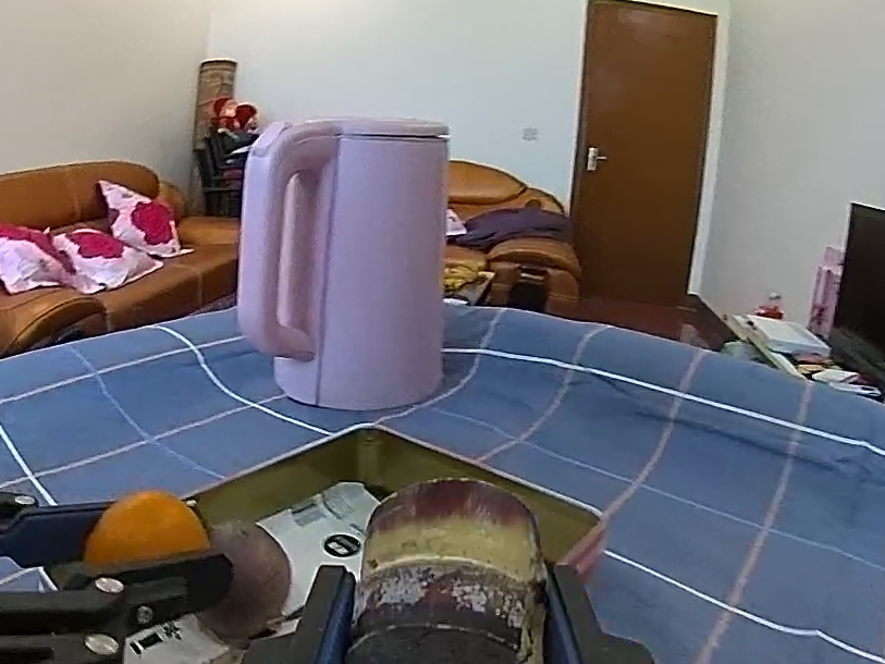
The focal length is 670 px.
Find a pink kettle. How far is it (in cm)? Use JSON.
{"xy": [345, 199], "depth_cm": 43.9}
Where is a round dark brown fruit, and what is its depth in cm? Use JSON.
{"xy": [255, 602], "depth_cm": 24.6}
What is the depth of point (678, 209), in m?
4.09
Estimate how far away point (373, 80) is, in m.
3.98
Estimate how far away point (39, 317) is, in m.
1.75
